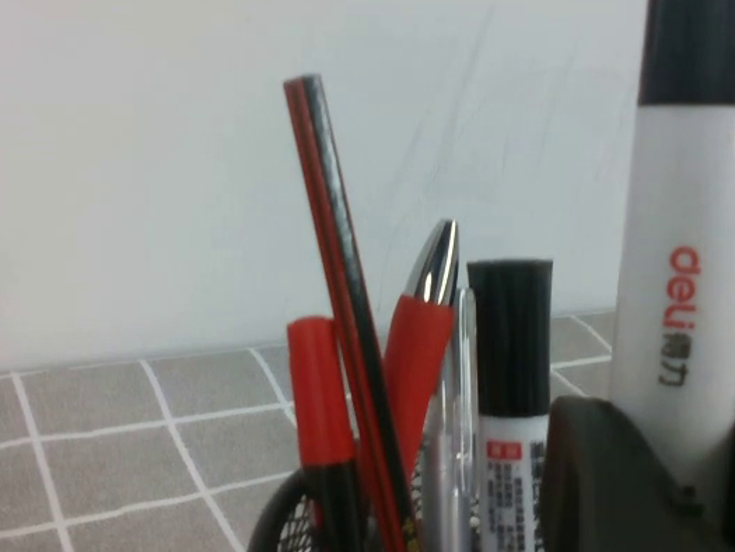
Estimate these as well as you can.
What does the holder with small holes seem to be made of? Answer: Black metal mesh
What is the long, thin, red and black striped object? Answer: It is a pencil.
How far is the pen at <695, 300> from me, looking through this camera, in cm? Answer: ~10.2 cm
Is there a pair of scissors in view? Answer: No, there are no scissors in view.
Find the distance between the surface at <181, 153> and the pen at <695, 300>. I need it in cm. Answer: ~26.2 cm
